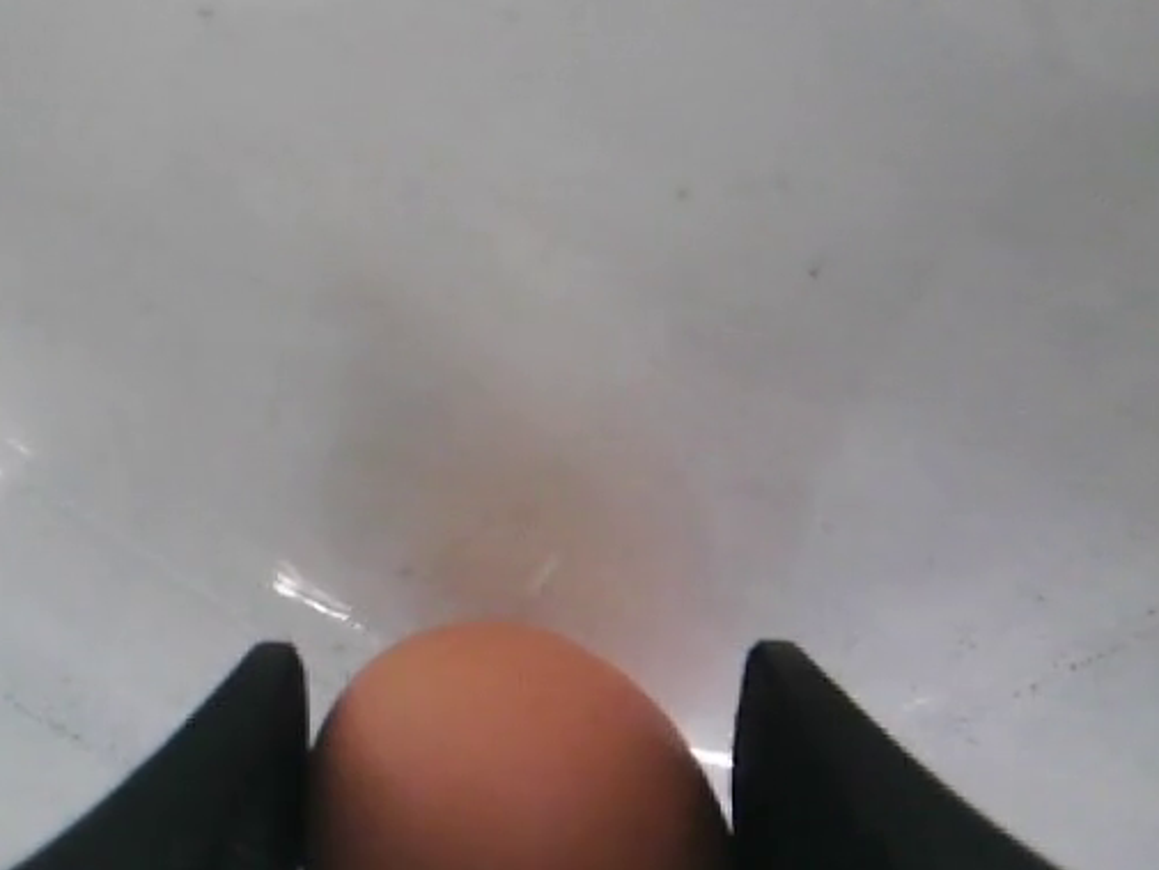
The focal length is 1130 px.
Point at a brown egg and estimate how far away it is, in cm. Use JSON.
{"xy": [517, 855], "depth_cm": 9.9}
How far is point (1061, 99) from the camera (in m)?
0.096
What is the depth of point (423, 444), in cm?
12.7
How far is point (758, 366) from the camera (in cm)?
11.5
